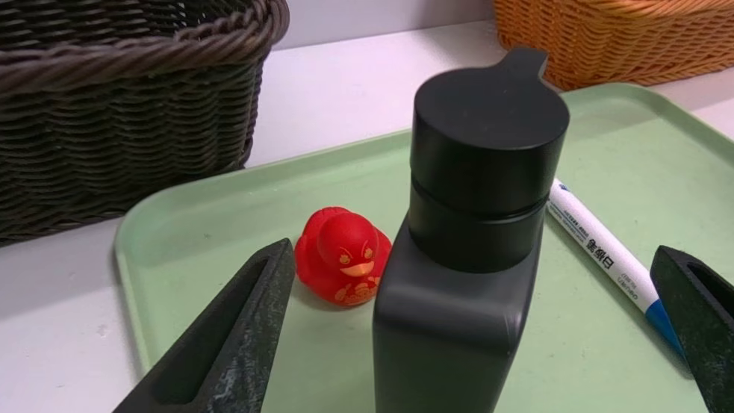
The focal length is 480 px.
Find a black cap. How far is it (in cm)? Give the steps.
Pixel: (490, 125)
Edges: (411, 166), (568, 112)
Size in pixels = sqrt((568 - 411)^2 + (166 - 112)^2) = 166 px
Real size: about 3.3 cm
Depth = focal length * real size / size in pixels = 480 * 3.3 / 166 = 9.5 cm
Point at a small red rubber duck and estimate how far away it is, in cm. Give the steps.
Pixel: (340, 252)
Edges: (321, 297), (361, 217)
Size in pixels = sqrt((361 - 321)^2 + (297 - 217)^2) = 89 px
Real size: about 4.1 cm
Depth = focal length * real size / size in pixels = 480 * 4.1 / 89 = 22.1 cm
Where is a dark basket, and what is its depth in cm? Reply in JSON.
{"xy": [108, 84], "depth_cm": 17.8}
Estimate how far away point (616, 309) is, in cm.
24.2
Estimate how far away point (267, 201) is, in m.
0.270
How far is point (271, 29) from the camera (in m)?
0.210
